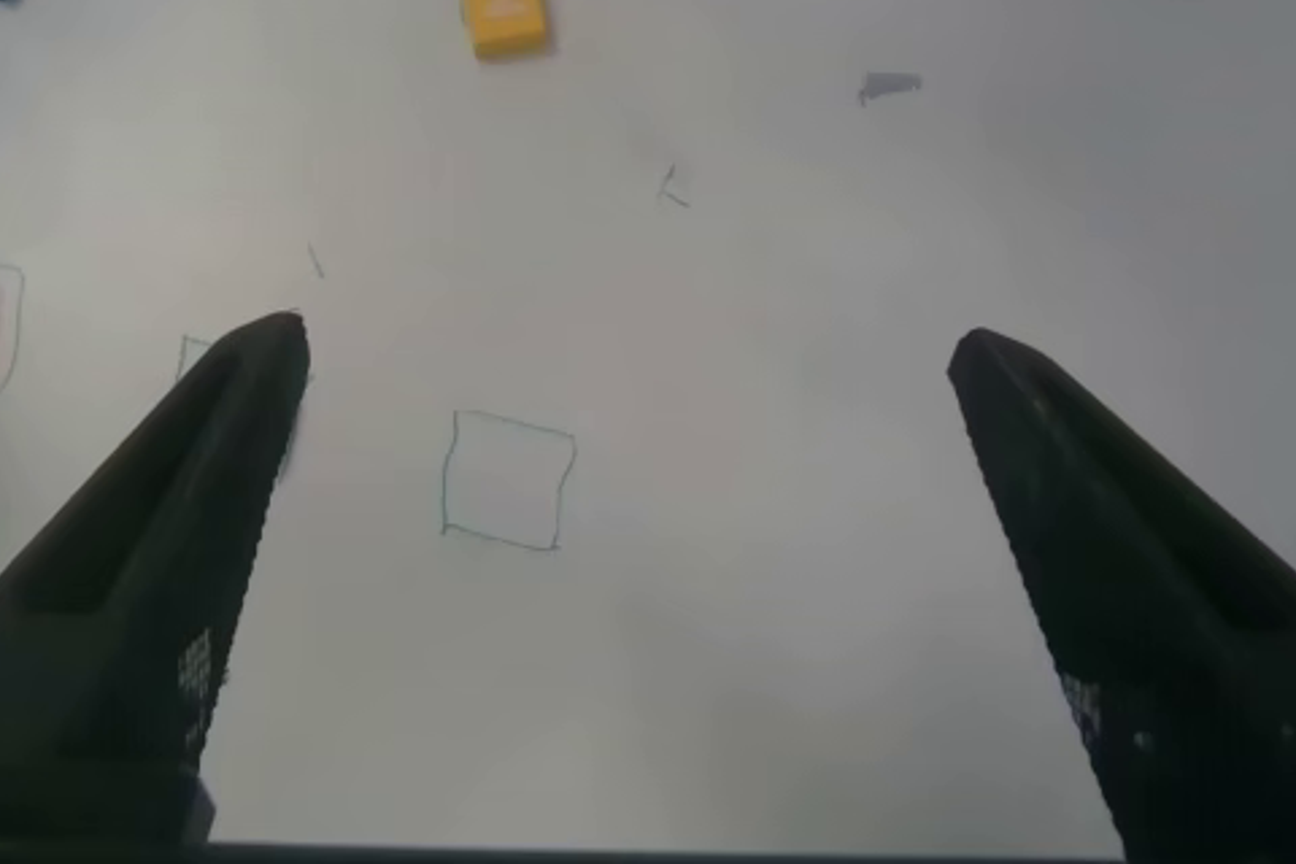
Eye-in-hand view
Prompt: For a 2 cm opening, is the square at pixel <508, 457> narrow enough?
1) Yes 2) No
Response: 2

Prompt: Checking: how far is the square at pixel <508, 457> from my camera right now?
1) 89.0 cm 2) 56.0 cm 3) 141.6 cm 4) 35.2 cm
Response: 4

